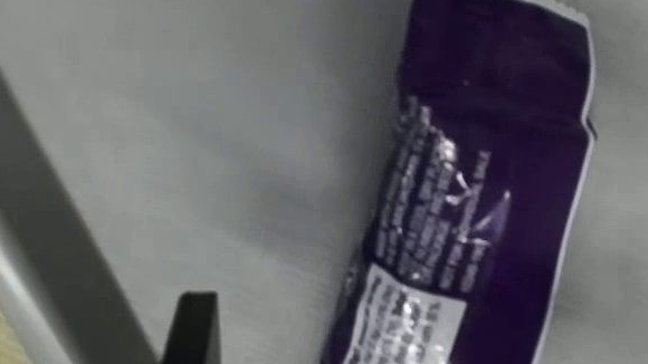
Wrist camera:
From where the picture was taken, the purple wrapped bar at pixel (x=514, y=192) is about 156 millimeters away.
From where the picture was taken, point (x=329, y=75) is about 174 millimeters away.
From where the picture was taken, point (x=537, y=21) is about 152 millimeters away.
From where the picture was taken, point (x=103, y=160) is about 181 millimeters away.
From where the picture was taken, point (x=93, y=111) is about 178 millimeters away.
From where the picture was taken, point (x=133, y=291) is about 190 millimeters away.
